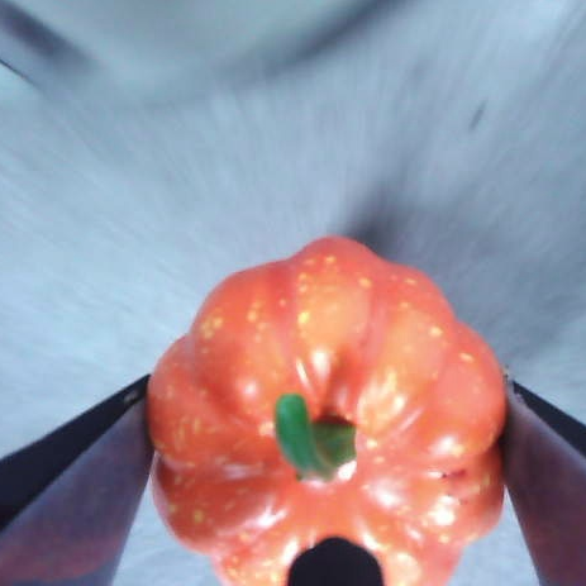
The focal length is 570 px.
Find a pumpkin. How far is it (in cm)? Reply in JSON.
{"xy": [327, 434], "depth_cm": 9.0}
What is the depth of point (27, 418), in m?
0.215
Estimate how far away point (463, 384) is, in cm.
10.0
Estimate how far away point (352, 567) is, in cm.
7.4
